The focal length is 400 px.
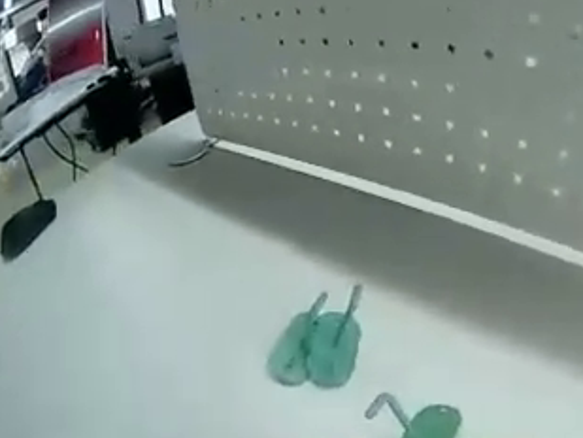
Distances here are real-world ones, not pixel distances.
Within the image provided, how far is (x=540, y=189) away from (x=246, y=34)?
284 millimetres

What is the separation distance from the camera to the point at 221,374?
21.6 centimetres

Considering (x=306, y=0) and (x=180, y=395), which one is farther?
(x=306, y=0)

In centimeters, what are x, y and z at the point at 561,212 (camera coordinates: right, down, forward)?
(16.4, -0.7, 20.5)

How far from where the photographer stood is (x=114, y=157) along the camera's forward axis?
0.591 metres

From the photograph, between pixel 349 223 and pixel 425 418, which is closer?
pixel 425 418

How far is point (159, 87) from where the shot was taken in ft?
8.714

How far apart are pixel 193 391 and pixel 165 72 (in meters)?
2.779

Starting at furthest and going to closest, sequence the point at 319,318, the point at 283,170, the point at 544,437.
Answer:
the point at 283,170, the point at 319,318, the point at 544,437

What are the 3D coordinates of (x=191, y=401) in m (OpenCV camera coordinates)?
(-0.062, 0.098, 0.206)

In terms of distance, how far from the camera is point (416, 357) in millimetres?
192

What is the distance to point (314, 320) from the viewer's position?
0.221 m

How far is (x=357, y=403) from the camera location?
180 millimetres

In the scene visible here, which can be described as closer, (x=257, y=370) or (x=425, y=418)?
(x=425, y=418)

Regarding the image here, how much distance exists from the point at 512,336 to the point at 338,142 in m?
0.207

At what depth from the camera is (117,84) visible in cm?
70.2

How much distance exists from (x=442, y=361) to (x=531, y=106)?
0.151m

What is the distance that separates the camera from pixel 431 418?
15.6cm

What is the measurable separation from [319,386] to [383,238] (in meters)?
0.122

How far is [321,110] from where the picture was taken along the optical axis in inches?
12.69

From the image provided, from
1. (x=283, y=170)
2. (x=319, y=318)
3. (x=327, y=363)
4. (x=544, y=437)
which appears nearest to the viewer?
(x=544, y=437)

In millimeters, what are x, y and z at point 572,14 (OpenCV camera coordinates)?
(129, -110, 144)

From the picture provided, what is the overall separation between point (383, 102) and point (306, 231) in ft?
0.364
